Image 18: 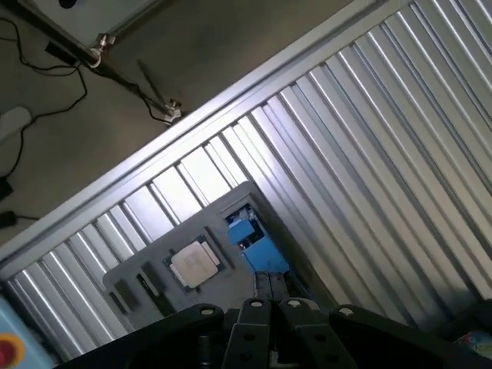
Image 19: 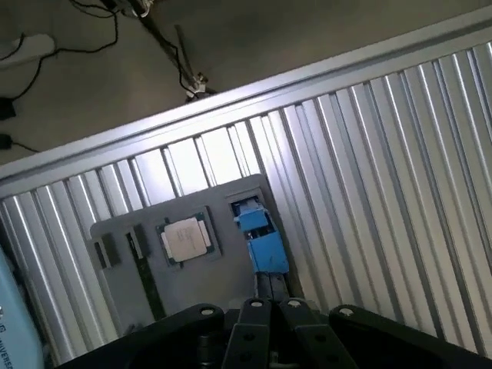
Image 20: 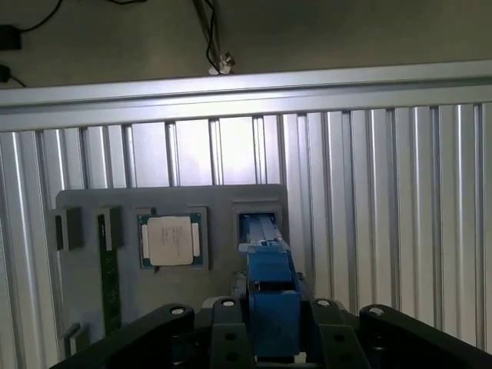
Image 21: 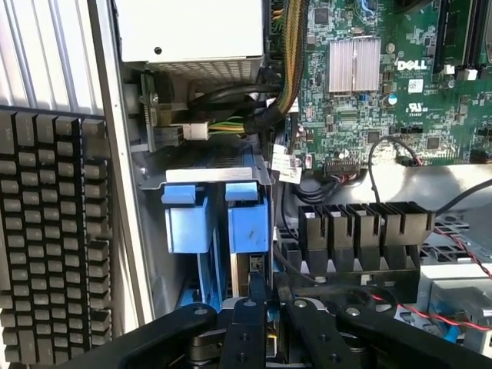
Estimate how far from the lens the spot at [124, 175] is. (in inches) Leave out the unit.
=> 5.6
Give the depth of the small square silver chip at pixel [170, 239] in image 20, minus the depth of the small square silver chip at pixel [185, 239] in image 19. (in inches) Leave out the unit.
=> -2.7
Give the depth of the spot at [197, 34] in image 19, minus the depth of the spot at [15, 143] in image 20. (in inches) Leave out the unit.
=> 33.5
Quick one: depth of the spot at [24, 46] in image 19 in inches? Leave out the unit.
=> 44.1
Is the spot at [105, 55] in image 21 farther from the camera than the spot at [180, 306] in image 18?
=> no
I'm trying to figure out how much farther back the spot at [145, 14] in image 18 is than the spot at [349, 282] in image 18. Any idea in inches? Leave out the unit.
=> 27.7
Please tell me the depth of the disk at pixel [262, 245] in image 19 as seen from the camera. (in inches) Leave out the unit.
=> 7.2
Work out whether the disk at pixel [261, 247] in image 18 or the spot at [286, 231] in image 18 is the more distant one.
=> spot at [286, 231] in image 18
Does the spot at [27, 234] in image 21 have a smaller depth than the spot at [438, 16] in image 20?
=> yes
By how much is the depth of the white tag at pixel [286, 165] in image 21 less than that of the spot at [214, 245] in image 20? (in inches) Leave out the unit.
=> 1.5
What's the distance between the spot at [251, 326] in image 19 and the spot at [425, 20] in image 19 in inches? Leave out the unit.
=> 54.6
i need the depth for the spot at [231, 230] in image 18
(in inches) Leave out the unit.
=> 7.3
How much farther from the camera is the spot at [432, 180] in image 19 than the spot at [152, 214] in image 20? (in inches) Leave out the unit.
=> 3.3
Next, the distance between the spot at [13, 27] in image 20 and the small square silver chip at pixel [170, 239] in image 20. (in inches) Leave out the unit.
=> 48.9
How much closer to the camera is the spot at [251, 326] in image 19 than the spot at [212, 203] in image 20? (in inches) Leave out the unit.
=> 7.0
